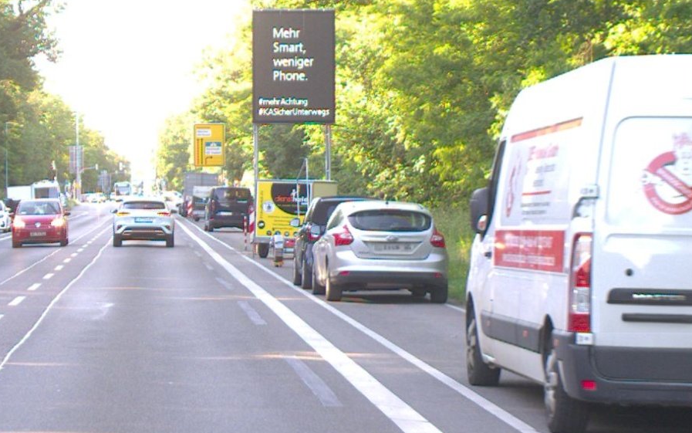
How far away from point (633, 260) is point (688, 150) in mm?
760

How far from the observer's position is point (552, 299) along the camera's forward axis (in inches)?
714

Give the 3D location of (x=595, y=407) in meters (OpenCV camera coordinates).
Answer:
(1.58, 1.20, 16.90)

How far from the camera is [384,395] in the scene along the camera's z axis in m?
20.3

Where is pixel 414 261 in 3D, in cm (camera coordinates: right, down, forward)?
(98, 63, 3787)

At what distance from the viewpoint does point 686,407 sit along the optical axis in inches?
643

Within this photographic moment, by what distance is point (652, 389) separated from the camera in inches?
643

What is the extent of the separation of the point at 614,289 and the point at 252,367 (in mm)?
7597

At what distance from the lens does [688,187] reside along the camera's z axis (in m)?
16.4

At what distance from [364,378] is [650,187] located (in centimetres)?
617

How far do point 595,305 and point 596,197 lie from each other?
660 millimetres

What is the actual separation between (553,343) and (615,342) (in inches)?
65.5

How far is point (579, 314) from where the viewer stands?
55.0ft

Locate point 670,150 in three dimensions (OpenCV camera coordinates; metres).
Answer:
(1.99, -0.40, 16.42)

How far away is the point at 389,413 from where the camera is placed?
18.6m

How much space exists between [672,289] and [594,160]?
106 centimetres

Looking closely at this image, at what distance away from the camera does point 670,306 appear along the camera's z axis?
1635cm

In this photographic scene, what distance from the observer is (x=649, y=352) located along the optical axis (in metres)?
16.4
